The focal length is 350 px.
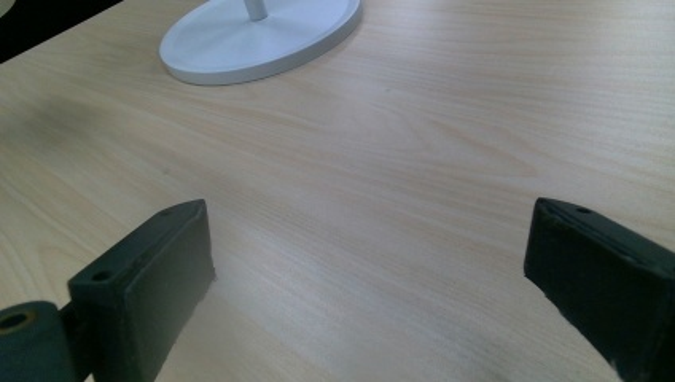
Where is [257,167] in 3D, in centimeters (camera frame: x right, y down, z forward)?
(-5.0, -1.4, 21.6)

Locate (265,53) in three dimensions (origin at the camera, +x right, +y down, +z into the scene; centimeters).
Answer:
(-6.0, -11.5, 28.9)

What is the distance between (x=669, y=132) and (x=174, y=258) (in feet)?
0.755

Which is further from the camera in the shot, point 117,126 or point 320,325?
point 117,126

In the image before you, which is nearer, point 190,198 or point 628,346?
point 628,346

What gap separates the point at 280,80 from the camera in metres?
0.278

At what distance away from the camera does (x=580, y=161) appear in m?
0.173

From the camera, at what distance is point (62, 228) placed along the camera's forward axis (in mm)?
215

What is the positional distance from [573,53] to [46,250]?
0.356 meters

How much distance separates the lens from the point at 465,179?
0.180 metres

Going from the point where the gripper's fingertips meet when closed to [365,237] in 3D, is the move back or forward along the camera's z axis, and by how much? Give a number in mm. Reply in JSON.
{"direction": "forward", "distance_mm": 57}

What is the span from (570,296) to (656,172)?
13.1cm

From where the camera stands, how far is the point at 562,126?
0.190 metres

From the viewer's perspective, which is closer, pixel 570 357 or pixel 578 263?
pixel 578 263

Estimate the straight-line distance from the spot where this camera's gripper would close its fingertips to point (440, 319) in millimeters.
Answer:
61

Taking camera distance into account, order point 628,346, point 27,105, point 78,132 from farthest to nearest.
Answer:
point 27,105 → point 78,132 → point 628,346

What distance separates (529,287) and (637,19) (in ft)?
0.747

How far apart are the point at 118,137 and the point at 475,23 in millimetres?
299

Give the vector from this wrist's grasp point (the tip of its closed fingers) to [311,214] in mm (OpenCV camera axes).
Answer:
(-23, 6, 72)

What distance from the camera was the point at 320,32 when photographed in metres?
0.292

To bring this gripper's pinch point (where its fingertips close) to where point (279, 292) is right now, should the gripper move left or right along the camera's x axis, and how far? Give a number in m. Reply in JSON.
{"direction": "left", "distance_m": 0.035}

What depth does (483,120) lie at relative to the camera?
205mm

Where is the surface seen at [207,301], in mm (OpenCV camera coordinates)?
(-61, 52, 163)

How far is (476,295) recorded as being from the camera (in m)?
0.142

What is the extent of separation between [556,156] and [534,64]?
3.38 inches

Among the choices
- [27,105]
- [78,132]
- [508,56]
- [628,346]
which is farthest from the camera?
[27,105]

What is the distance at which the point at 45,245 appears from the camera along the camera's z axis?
0.208 m
